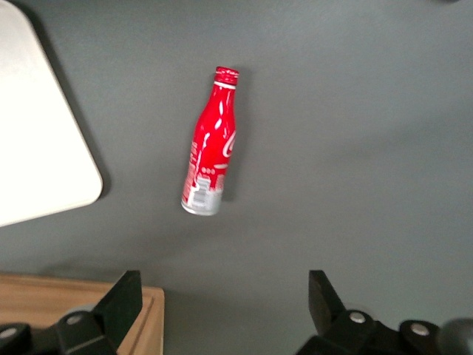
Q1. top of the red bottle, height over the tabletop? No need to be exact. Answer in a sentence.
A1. It reaches 2 in.

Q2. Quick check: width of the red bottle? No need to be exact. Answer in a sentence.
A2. That'd be about 2 in.

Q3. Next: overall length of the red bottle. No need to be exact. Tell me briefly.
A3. 7 in.

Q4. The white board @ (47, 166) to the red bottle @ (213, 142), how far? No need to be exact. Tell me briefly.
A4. About 10 in apart.

